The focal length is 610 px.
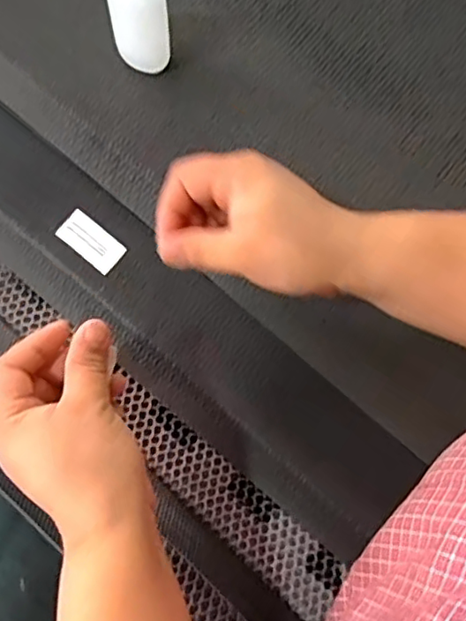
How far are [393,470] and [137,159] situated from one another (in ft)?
0.978

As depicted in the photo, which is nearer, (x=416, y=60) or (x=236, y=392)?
(x=236, y=392)

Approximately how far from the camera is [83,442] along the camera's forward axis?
0.307 meters

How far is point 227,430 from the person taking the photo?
0.426 meters

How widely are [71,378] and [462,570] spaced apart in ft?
0.698

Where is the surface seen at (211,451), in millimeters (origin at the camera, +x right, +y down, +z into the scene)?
(-16, 101, 428)

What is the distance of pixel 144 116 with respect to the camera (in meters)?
0.488

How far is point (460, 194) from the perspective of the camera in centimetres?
48.6

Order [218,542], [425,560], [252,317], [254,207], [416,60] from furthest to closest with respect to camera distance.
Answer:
[416,60] → [252,317] → [218,542] → [254,207] → [425,560]

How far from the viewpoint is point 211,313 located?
0.447 metres

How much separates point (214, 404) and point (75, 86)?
0.279 metres

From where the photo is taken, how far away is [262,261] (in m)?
0.356

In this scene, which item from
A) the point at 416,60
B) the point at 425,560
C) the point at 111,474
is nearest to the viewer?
the point at 425,560

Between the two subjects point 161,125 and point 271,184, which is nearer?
point 271,184

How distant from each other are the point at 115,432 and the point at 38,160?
25.0 centimetres

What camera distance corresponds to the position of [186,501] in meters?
0.415

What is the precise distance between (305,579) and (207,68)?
15.48 inches

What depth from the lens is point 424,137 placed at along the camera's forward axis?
1.607 feet

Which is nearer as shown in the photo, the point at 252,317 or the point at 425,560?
the point at 425,560

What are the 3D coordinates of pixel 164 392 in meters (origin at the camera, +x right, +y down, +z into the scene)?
(-0.050, 0.060, 0.435)

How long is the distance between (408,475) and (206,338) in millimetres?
171

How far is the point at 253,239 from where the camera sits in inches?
13.94

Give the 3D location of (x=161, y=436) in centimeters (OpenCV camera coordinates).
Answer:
(-5.1, 9.1, 43.0)
